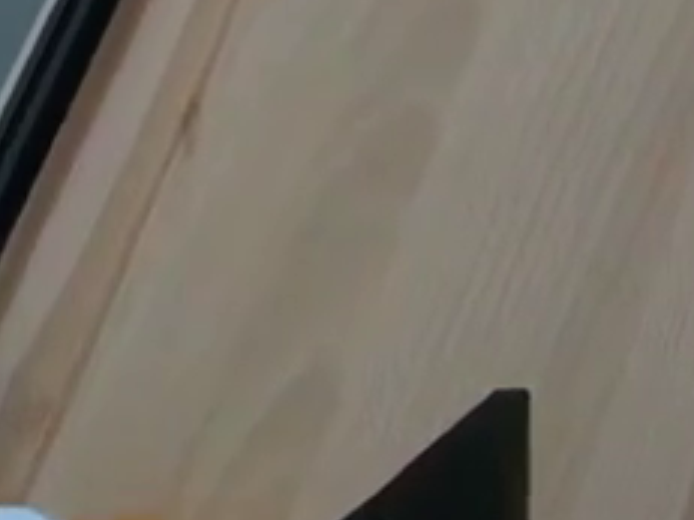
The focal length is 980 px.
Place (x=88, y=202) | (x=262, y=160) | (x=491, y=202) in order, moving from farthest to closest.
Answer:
(x=88, y=202)
(x=262, y=160)
(x=491, y=202)

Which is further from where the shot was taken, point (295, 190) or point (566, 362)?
point (295, 190)

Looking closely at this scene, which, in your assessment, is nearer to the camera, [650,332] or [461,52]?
[650,332]

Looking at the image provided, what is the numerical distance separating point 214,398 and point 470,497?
0.850 feet

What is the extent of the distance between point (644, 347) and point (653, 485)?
4.3 cm

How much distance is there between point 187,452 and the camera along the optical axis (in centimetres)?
32.7

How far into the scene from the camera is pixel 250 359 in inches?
12.99

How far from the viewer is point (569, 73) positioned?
1.072ft

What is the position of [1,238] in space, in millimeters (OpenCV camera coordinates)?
(-171, -10, 540)

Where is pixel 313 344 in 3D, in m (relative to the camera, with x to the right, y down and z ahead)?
(-0.009, 0.027, 0.326)

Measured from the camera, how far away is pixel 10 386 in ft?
1.701

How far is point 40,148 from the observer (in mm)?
547

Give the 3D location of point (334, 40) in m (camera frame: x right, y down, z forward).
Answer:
(-0.003, -0.077, 0.353)

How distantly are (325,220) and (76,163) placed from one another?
0.248 metres

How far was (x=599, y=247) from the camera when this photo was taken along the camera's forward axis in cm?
30.8

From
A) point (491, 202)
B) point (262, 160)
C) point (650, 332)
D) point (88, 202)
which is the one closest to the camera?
point (650, 332)

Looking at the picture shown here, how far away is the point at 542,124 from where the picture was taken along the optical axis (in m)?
0.325

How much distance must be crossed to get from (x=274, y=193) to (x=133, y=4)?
263mm

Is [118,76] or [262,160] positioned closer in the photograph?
[262,160]

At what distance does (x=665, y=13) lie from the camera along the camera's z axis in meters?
0.323

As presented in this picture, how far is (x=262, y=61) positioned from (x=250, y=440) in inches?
5.22

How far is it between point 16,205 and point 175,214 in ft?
0.721

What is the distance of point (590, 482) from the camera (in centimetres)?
29.0
